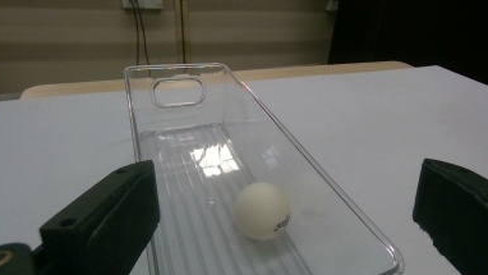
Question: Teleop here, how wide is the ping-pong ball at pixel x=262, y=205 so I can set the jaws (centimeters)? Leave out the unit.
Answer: 3.7

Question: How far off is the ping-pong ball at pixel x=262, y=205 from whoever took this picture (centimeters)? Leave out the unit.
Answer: 18.4

